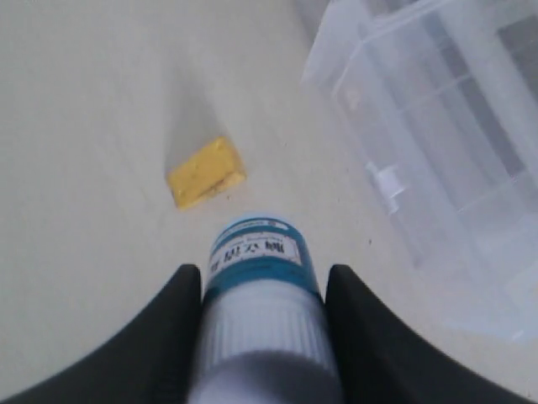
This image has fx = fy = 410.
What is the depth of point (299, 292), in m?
0.10
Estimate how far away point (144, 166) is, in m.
0.39
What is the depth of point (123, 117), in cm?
39.8
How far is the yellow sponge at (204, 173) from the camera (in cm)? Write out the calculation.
Real span: about 3.9 cm
Edges: (195, 154), (214, 193)
Apparent span = sqrt((214 - 195)^2 + (193 - 154)^2) = 43 px
Distance = focal length * real span / apparent span = 410 * 3.9 / 43 = 37.2 cm
